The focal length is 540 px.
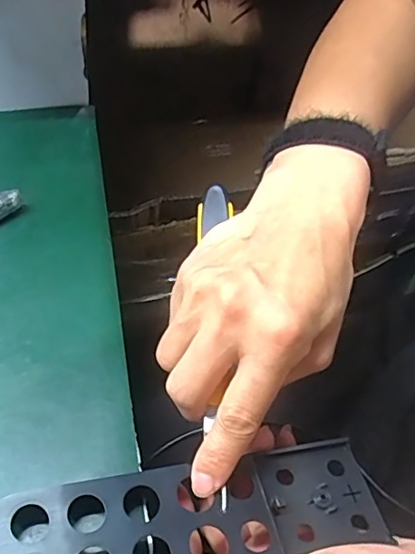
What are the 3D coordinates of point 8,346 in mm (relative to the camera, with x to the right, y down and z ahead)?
(-124, 44, 316)

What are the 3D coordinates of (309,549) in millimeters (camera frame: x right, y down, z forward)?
(46, 127, 250)

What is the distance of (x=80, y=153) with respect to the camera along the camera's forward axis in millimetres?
444

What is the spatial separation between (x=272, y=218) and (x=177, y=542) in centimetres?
16.0

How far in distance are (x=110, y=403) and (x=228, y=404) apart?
89mm

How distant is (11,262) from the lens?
36.3cm

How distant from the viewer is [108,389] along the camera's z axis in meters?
0.308

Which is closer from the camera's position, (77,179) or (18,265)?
(18,265)

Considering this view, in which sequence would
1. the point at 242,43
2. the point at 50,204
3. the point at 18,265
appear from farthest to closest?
the point at 242,43 → the point at 50,204 → the point at 18,265

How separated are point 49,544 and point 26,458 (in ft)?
0.175

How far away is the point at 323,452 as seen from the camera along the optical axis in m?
0.287

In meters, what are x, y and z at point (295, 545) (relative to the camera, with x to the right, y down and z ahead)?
(0.040, 0.127, 0.251)

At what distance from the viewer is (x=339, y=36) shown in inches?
14.67

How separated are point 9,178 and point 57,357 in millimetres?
176

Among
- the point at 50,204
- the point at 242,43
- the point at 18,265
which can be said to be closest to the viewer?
the point at 18,265

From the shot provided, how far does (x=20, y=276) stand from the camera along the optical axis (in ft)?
1.172

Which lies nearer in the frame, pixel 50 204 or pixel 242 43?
pixel 50 204

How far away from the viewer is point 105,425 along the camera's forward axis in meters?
0.293

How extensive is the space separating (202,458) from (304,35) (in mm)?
1010

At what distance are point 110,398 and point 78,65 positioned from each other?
0.969ft

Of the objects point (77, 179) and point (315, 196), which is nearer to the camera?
point (315, 196)

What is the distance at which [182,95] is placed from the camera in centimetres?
104.7

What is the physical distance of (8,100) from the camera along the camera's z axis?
46.3 centimetres
